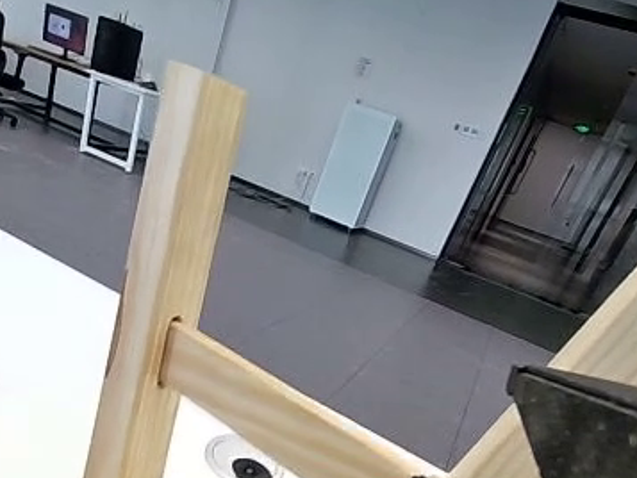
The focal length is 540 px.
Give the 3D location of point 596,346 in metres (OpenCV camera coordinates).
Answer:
(0.067, 0.027, 0.138)

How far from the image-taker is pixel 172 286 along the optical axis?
0.199 m

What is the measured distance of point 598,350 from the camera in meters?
0.137

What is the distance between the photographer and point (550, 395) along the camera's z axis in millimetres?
87

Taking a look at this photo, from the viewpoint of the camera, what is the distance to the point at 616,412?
0.073m

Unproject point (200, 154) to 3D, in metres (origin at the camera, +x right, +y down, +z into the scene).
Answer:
(-0.043, -0.030, 0.198)

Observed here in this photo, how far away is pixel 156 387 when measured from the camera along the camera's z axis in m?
0.201

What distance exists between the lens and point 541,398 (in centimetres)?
8.9

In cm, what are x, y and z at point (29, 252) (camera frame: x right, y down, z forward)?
(-32.5, 1.3, 58.4)

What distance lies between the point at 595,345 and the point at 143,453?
0.161m

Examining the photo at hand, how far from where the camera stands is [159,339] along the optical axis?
0.649 feet

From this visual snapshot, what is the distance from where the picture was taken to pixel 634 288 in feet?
0.450

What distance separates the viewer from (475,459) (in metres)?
0.144
